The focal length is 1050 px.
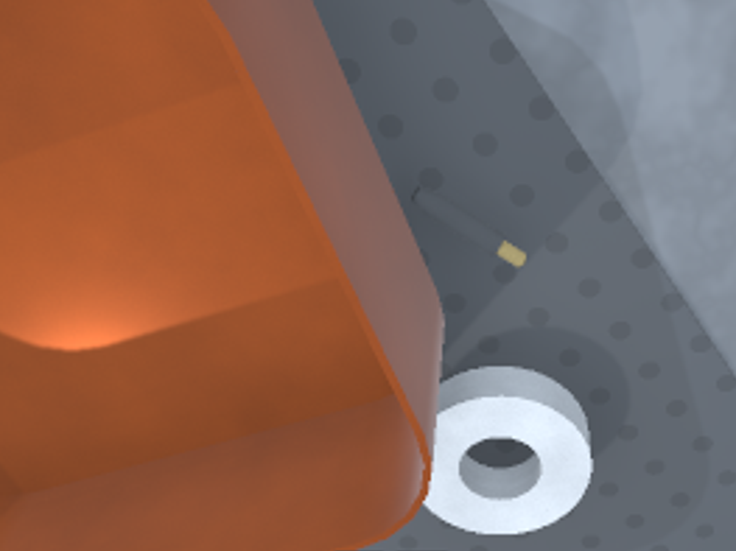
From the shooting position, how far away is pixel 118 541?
15.50 inches

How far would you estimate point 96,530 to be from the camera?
406 millimetres

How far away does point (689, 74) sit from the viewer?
1.089ft

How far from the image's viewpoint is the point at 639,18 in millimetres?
326

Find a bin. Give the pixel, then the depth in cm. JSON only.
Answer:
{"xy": [23, 261], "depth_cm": 39.0}

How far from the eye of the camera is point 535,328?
38.4 centimetres

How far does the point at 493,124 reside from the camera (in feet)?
1.137

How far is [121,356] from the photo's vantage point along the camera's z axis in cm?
40.7

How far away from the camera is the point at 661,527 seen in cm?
42.8
